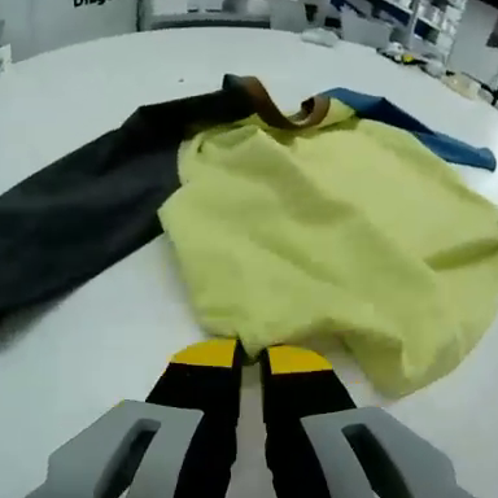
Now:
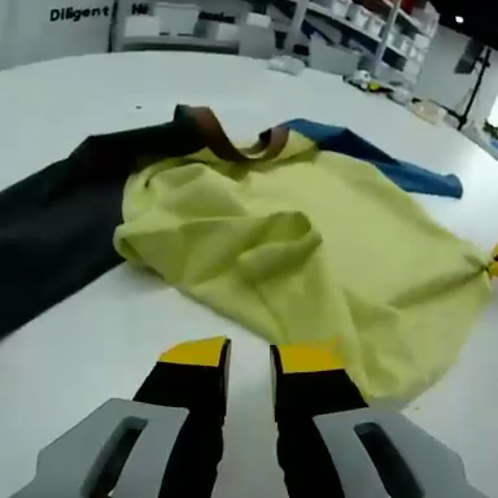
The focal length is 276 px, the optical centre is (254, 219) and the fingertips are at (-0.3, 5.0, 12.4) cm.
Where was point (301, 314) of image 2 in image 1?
[340, 278]
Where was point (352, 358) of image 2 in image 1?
[385, 327]
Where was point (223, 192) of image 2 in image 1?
[272, 155]
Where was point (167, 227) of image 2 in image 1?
[220, 189]
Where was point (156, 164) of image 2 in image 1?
[207, 130]
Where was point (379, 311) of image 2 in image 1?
[416, 273]
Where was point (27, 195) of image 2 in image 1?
[81, 164]
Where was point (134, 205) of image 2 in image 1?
[188, 169]
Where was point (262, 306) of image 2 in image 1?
[304, 269]
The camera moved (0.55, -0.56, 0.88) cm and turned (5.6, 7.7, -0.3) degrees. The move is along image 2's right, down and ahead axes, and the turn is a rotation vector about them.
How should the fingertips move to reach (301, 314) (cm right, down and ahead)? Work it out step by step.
Match in image 1: (340, 278)
Lens distortion: too large to triangulate
Depth ≈ 15.0 cm
Right of the camera ≈ 2.7 cm
Down from the camera ≈ 5.5 cm
Offset = (right, down, depth) − fingertips = (2.7, 5.5, 15.0) − (-0.3, 5.0, 12.4) = (3.0, 0.5, 2.6) cm
Between the fingers? no
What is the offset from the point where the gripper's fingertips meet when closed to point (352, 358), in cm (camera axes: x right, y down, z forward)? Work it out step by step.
Match in image 1: (385, 327)
Lens distortion: too large to triangulate
Depth ≈ 13.0 cm
Right of the camera ≈ 5.3 cm
Down from the camera ≈ 7.6 cm
Offset = (right, down, depth) − fingertips = (5.3, 7.6, 13.0) − (-0.3, 5.0, 12.4) = (5.6, 2.6, 0.6) cm
Between the fingers? no
